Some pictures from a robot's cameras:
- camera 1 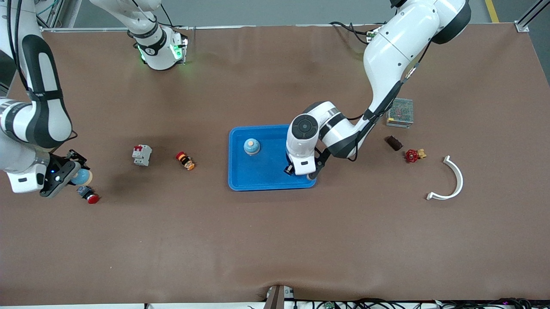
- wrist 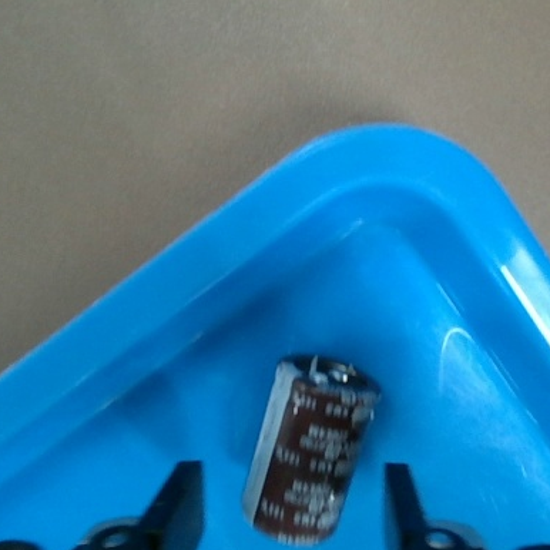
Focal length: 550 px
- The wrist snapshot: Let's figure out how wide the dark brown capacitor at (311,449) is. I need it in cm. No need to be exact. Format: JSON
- {"answer_cm": 3}
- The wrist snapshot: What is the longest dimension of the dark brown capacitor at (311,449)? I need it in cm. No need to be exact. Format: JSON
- {"answer_cm": 5}
